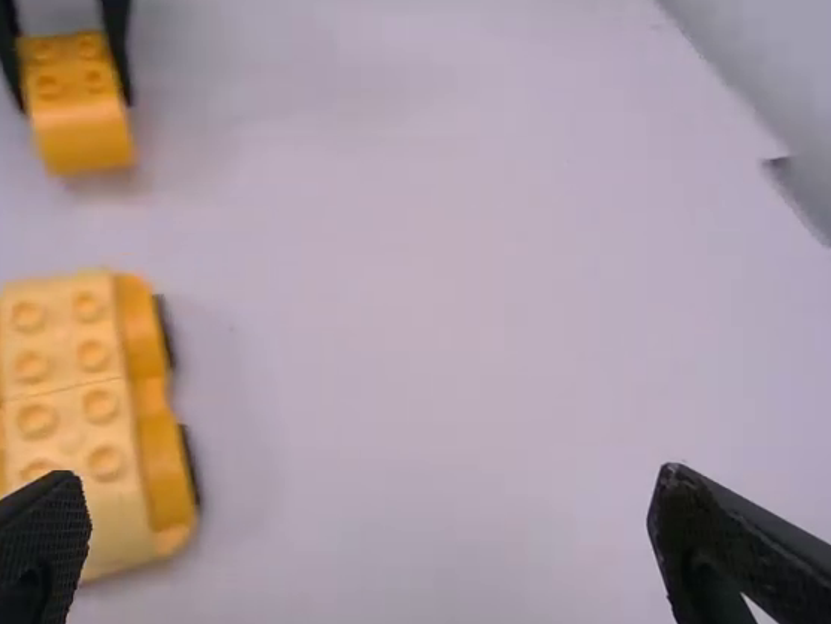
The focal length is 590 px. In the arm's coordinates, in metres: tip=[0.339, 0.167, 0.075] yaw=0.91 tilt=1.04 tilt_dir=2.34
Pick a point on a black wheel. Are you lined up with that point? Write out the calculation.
Black wheel: pixel (187, 444)
Spot straight below the gripper: (288, 578)
Error right in the image: about -0.037 m
Error up in the image: about 0.037 m
Image right, in the arm's axes = (cos(yaw), sin(yaw)) = (cos(0.91), sin(0.91)) = (0.614, 0.790)
Image up, in the arm's axes = (-sin(yaw), cos(yaw)) = (-0.790, 0.614)
Move = error right * image right + error up * image up = -0.037 * (0.614, 0.790) + 0.037 * (-0.790, 0.614) = (-0.052, -0.007) m
Goal = tip + move = (0.339, 0.167) + (-0.052, -0.007) = (0.287, 0.160) m
Distance to move = sqrt((-0.052)^2 + (-0.007)^2) = 0.052 m
Lined up (within 0.02 m)? 0.052 >= 0.02, so no
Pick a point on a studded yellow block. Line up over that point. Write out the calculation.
Studded yellow block: pixel (73, 100)
Spot straight below the gripper: (288, 578)
Error right in the image: about -0.095 m
Error up in the image: about 0.153 m
Image right, in the arm's axes = (cos(yaw), sin(yaw)) = (cos(0.91), sin(0.91)) = (0.614, 0.790)
Image up, in the arm's axes = (-sin(yaw), cos(yaw)) = (-0.790, 0.614)
Move = error right * image right + error up * image up = -0.095 * (0.614, 0.790) + 0.153 * (-0.790, 0.614) = (-0.179, 0.019) m
Goal = tip + move = (0.339, 0.167) + (-0.179, 0.019) = (0.160, 0.186) m
Distance to move = sqrt((-0.179)^2 + 0.019^2) = 0.180 m
Already lined up (within 0.02 m)? 0.180 >= 0.02, so no
